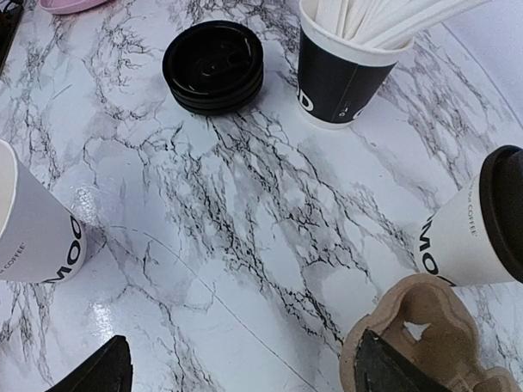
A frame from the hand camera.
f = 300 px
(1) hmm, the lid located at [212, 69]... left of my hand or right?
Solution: Pretty sure it's left.
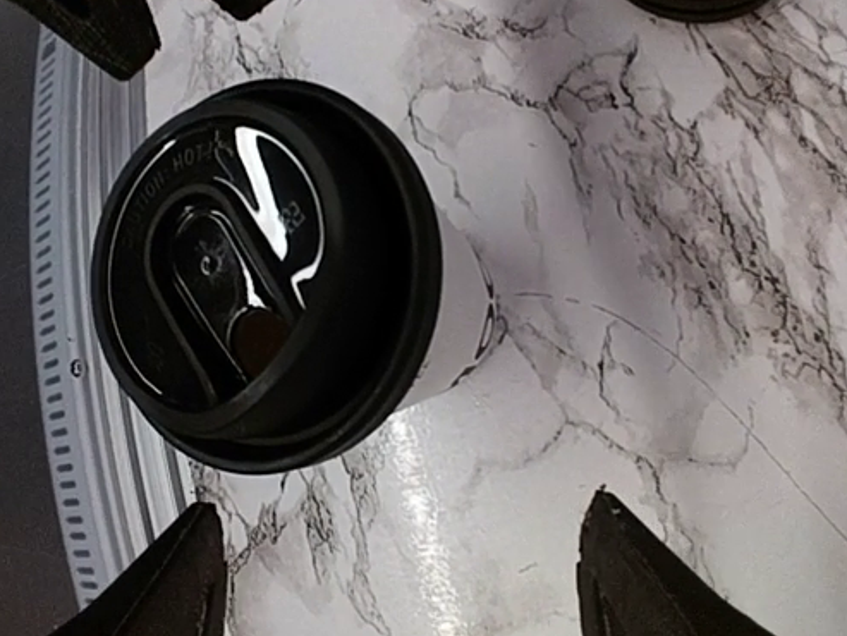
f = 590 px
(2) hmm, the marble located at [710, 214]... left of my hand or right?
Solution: Pretty sure it's right.
